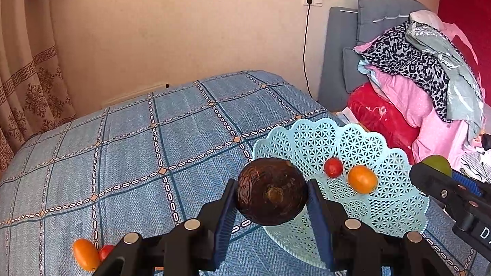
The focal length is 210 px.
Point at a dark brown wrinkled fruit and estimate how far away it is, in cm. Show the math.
Position in the image: (272, 191)
Edges: (237, 191), (307, 191)
Apparent size = 307 - 237 = 70 px
True size ≈ 3.8 cm
Distance = focal length * true size / apparent size = 210 * 3.8 / 70 = 11.4 cm
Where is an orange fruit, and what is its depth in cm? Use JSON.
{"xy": [363, 180], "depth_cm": 24.2}
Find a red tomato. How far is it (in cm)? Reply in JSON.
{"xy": [333, 165], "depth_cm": 27.2}
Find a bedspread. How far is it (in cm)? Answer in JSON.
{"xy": [139, 165], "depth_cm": 28.1}
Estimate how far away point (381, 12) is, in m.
1.210
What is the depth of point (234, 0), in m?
0.976
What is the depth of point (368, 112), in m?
1.286
